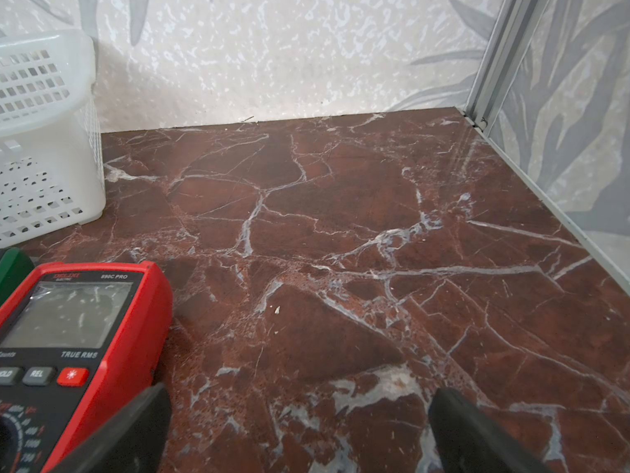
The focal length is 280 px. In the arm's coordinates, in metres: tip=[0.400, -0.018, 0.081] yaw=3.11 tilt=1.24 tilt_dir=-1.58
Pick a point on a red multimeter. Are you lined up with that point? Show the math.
Red multimeter: at (63, 355)
Going straight down, the gripper lands at: (308, 446)
Offset right in the image ≈ -0.118 m
Offset up in the image ≈ 0.025 m
Image right, in the arm's axes = (cos(yaw), sin(yaw)) = (cos(3.11), sin(3.11)) = (-1.000, 0.032)
Image up, in the arm's axes = (-sin(yaw), cos(yaw)) = (-0.032, -1.000)
Move = offset right × image right + offset up × image up = -0.118 × (-1.000, 0.032) + 0.025 × (-0.032, -1.000) = (0.117, -0.029) m
New position = tip + move = (0.400, -0.018) + (0.117, -0.029) = (0.517, -0.047) m
Distance to move = √(0.117² + (-0.029)²) = 0.121 m
Lined up (within 0.02 m)? 0.121 ≥ 0.02, so no
